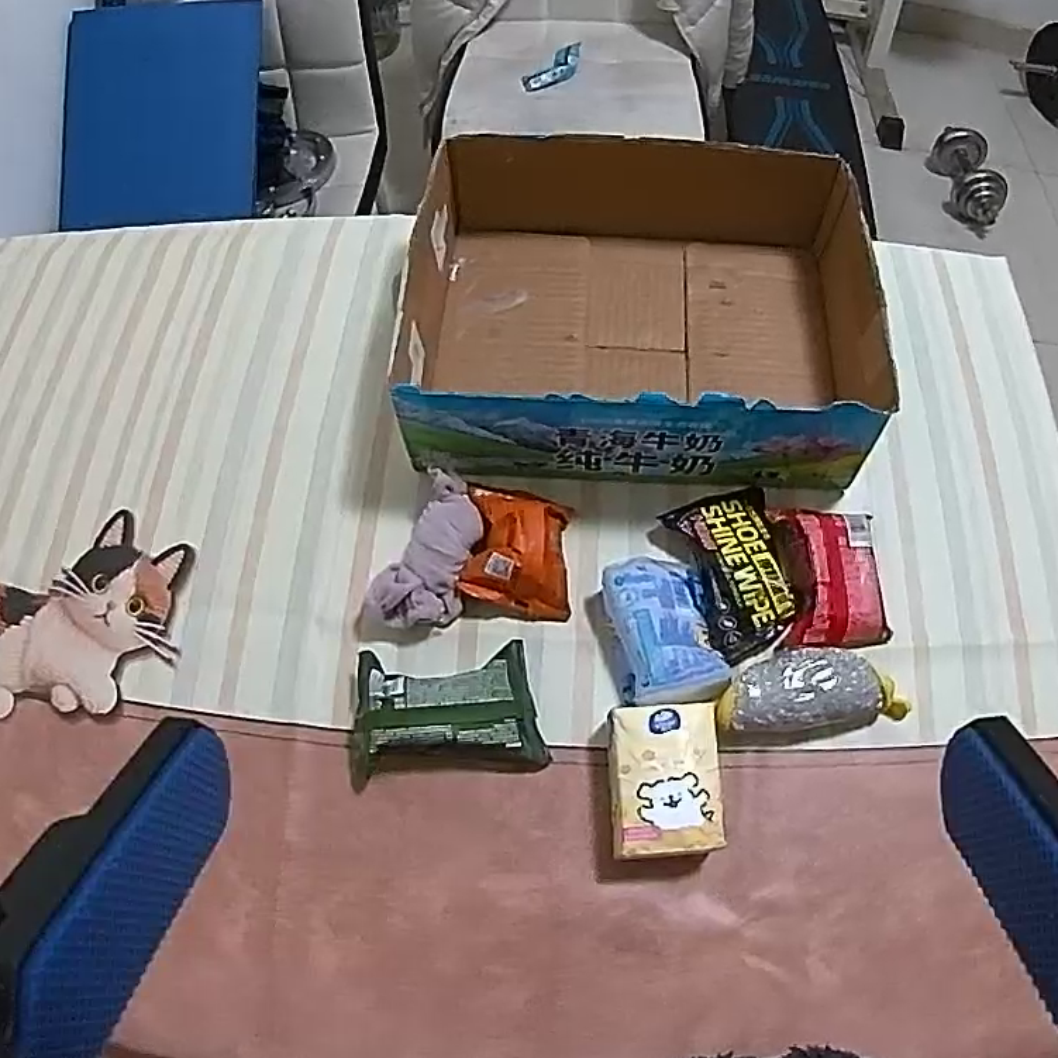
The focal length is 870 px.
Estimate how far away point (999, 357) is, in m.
0.613
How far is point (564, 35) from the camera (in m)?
1.245
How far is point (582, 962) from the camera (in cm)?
39.5
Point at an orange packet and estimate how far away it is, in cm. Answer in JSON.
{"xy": [519, 571], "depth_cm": 49.2}
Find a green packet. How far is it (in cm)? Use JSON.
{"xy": [479, 717], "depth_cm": 45.1}
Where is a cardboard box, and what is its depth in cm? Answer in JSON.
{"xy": [613, 303], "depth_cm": 59.9}
